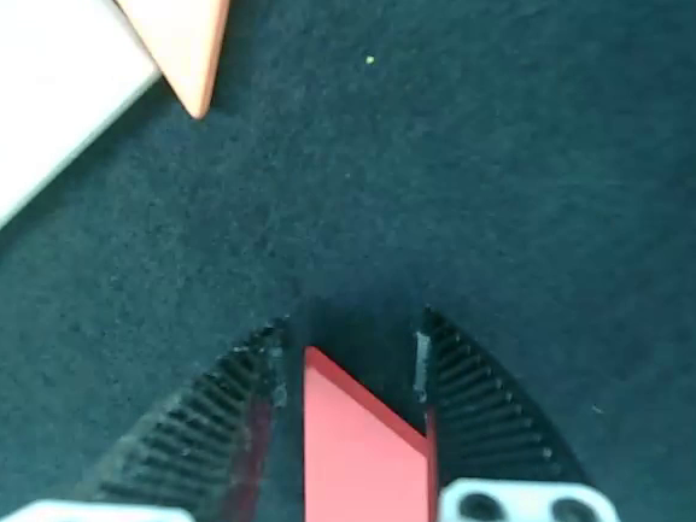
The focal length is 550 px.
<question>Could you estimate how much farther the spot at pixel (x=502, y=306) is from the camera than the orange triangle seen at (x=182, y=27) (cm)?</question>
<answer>About 3.7 centimeters</answer>
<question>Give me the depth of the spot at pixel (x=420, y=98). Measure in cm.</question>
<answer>About 10.9 centimeters</answer>
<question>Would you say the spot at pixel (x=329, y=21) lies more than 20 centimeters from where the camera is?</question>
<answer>No</answer>
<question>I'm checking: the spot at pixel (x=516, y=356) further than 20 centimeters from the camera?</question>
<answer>No</answer>
